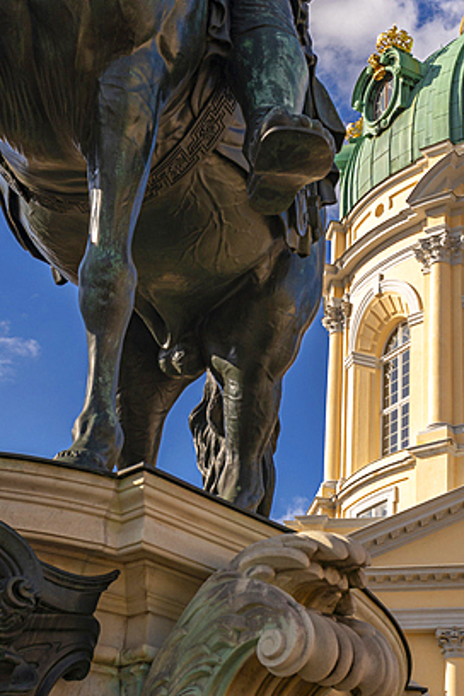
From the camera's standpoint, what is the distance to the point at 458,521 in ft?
117

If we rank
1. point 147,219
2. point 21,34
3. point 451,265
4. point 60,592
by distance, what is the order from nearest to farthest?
point 60,592 < point 21,34 < point 147,219 < point 451,265

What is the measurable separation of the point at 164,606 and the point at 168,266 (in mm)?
1573

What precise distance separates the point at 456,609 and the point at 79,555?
3192cm

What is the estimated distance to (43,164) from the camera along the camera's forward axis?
468 cm

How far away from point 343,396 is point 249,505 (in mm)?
38332

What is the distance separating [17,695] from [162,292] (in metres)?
2.04

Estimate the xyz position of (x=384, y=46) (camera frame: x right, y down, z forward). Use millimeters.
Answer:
(4499, -8854, 48196)

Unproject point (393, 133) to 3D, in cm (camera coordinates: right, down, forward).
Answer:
(447, -592, 4552)

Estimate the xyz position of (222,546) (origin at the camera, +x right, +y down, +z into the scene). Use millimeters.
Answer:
(-22, 474, 4055)

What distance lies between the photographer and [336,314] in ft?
145

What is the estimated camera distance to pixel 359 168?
46.3 metres

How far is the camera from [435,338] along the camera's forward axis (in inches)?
1606

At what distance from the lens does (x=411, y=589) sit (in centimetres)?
3531

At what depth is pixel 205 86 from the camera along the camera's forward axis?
488 centimetres

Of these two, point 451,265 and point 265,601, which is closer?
point 265,601

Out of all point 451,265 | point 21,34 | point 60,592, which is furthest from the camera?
point 451,265

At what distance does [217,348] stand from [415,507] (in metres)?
30.5

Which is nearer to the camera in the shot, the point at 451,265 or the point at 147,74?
the point at 147,74

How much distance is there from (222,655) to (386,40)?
46.0 metres

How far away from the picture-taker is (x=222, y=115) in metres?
4.98

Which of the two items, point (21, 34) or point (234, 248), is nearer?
point (21, 34)

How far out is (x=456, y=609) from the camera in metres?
35.0
